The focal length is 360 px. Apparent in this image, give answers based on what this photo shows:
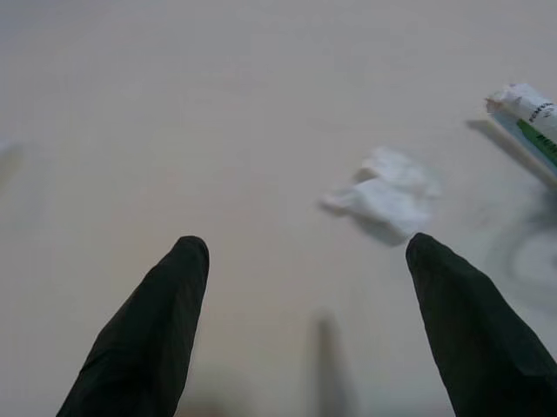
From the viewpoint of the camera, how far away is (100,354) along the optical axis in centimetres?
6.1

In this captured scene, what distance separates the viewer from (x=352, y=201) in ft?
0.72

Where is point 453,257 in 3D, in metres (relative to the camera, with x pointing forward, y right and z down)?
(0.086, 0.042, 0.012)

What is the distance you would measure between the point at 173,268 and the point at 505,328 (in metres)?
0.07

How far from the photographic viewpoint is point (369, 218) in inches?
8.34

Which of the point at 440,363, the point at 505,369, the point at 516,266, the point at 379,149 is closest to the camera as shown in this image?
the point at 505,369

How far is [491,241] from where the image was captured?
20.7cm

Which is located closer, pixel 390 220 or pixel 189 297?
pixel 189 297

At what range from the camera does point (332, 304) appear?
0.18m

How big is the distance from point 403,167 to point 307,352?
0.461 ft

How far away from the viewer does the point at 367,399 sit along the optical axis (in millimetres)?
153

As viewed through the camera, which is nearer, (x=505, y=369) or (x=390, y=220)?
(x=505, y=369)

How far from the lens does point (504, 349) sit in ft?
0.20

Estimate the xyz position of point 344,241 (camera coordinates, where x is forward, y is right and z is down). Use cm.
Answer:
(20.2, 3.6, 1.8)

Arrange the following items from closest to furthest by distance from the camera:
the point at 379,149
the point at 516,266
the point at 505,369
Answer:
the point at 505,369, the point at 516,266, the point at 379,149

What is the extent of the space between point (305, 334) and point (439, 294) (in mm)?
99

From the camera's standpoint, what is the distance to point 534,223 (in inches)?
8.51

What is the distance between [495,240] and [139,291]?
0.673ft

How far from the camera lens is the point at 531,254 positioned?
20.2 centimetres

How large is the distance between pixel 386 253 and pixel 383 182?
53 millimetres

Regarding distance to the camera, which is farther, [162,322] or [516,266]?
[516,266]

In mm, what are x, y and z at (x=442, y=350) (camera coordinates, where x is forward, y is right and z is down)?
(80, 36, 32)

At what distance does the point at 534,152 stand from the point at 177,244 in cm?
25.2
